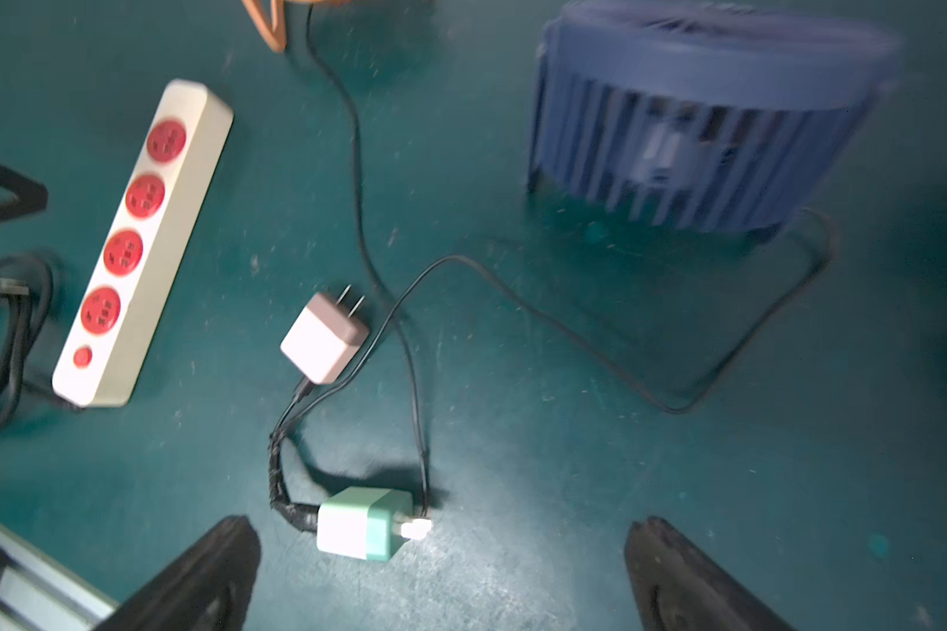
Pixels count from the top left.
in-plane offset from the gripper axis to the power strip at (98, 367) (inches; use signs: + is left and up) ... +10.2, -3.0
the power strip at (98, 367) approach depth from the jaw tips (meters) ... 0.187
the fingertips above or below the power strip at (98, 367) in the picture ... below
